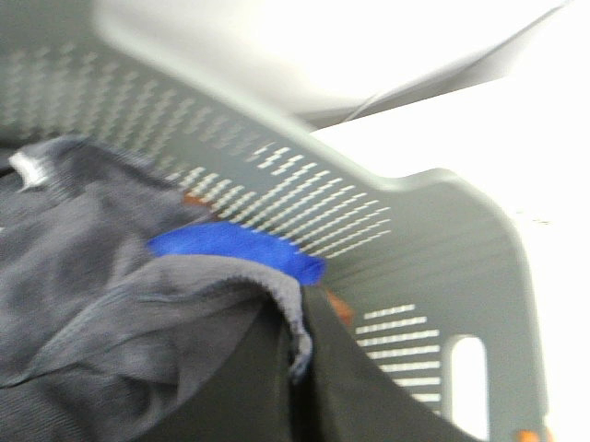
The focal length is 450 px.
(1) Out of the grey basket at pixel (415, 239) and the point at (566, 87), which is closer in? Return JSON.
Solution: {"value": "grey basket at pixel (415, 239)"}
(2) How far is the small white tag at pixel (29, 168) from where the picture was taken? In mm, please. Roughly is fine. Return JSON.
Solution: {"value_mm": 267}
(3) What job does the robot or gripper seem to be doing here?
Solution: Handling laundry in a basket
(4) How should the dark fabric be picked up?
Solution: Pinch a raised fold and lift gently
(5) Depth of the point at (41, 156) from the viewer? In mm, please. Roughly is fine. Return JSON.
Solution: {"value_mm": 269}
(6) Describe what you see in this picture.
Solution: A grey plastic basket with slotted sides holds dark grey fabric, with a bit of bright blue material showing behind it.
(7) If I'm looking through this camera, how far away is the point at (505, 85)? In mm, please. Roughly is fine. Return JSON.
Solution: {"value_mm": 782}
